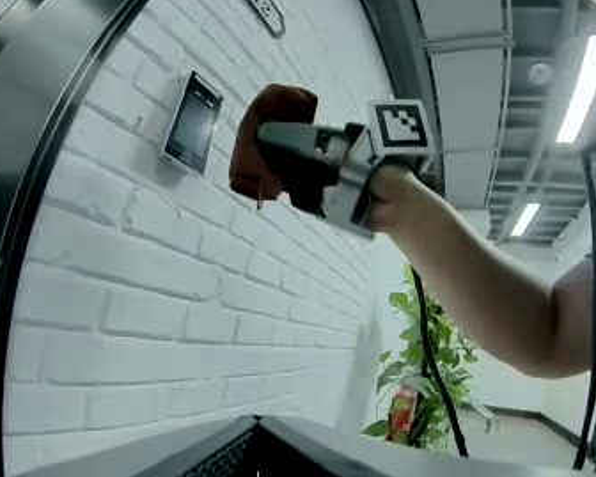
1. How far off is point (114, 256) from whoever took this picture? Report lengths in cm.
28.0 cm.
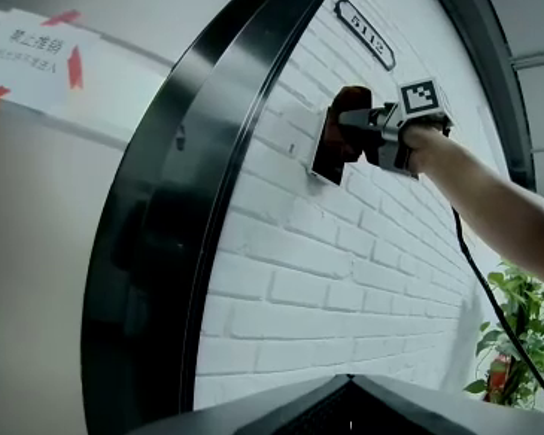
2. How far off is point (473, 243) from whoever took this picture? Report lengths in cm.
96.7 cm.
